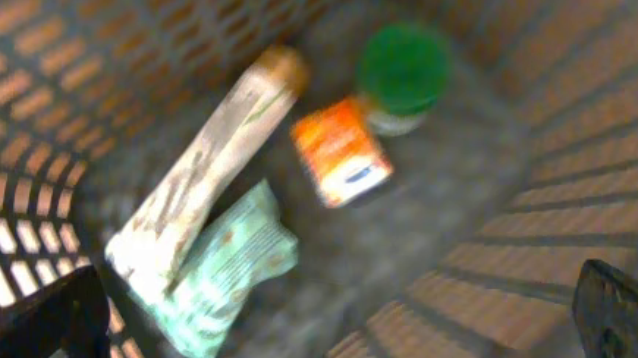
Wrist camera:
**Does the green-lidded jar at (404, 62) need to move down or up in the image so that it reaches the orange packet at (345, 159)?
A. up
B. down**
B. down

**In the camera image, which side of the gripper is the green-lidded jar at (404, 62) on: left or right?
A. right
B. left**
A. right

